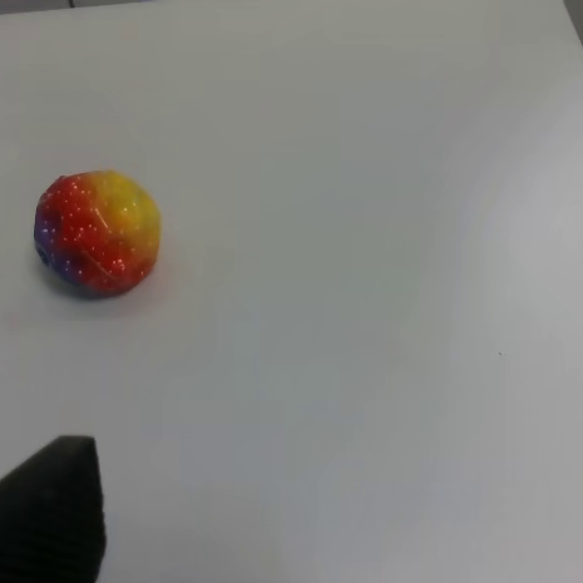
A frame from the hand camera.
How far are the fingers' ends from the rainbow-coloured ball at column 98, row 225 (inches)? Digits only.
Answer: 12.3
